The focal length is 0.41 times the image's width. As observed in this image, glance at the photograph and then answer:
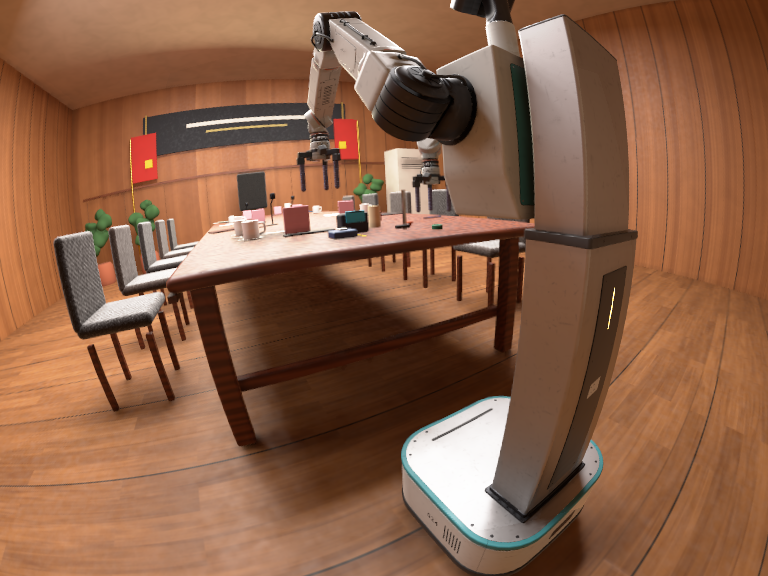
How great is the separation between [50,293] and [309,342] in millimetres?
5649

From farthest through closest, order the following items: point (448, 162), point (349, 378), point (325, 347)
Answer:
1. point (325, 347)
2. point (349, 378)
3. point (448, 162)

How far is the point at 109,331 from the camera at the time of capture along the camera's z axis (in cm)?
115.1

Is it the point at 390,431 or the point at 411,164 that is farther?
the point at 411,164

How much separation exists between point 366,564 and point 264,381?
2.659ft

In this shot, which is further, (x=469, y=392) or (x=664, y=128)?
(x=664, y=128)

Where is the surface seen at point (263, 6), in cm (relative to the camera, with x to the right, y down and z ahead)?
(-176.5, -412.4, 309.8)

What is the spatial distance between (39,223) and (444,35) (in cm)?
818.9

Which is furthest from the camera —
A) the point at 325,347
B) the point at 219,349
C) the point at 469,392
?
the point at 325,347

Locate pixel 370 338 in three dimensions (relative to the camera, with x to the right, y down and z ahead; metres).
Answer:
(-0.092, 0.345, 2.143)

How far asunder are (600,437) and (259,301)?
119.75 inches

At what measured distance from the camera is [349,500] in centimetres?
89.7

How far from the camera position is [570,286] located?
0.408 m

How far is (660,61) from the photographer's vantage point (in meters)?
2.380

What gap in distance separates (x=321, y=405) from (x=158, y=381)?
3.691ft

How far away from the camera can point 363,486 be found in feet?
3.142

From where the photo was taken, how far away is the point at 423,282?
319.3cm

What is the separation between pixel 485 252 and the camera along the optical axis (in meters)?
2.311

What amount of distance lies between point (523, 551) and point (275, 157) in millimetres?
7676

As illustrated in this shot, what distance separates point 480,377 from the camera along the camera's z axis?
5.199 feet

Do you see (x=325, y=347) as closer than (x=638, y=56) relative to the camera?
Yes

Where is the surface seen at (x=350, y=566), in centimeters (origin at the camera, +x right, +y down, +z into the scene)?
(-9.5, 78.7, 64.8)

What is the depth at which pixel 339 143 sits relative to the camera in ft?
23.437
